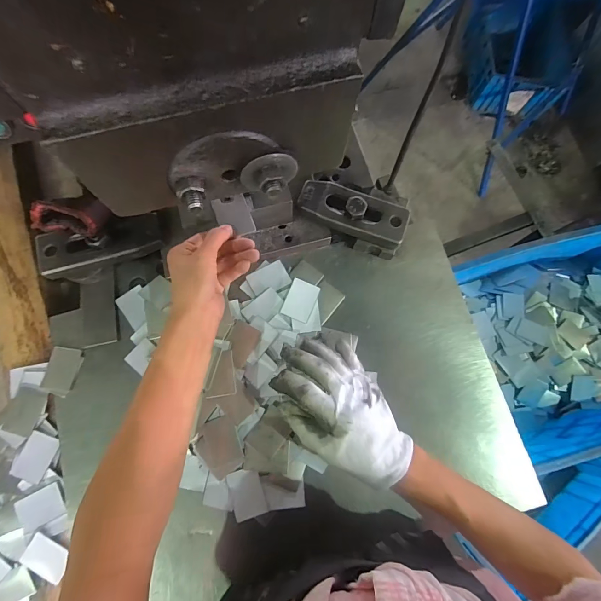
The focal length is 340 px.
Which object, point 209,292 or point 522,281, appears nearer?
point 209,292

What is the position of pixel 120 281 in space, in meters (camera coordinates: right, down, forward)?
(-0.223, -0.024, 0.423)

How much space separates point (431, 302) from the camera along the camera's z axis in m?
0.425

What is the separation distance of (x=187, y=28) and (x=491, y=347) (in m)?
0.635

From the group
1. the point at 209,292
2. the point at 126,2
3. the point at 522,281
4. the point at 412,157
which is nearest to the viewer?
the point at 126,2

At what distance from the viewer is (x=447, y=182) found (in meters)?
1.314

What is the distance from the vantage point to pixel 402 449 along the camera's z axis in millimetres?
307

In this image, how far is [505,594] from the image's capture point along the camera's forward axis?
10.48 inches

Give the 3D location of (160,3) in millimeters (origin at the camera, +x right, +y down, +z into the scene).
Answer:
(-54, -115, 133)

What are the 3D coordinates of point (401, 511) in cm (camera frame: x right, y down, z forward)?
(10.9, 22.7, 36.7)

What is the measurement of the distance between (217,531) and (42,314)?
327 millimetres

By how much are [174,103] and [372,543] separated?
41.4cm

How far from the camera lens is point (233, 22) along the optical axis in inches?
5.78

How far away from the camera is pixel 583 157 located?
1407mm

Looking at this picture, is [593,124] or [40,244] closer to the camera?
[40,244]

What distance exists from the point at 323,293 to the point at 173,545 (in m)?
0.314

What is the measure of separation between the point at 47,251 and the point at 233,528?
1.205 ft

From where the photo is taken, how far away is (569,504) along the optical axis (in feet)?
3.397

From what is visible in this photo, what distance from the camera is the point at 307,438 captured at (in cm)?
29.8

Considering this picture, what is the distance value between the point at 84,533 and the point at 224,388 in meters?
0.171

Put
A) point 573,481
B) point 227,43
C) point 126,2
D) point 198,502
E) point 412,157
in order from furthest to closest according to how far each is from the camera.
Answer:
point 412,157 > point 573,481 > point 198,502 > point 227,43 > point 126,2

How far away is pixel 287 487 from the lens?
365 mm

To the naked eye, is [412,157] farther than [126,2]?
Yes
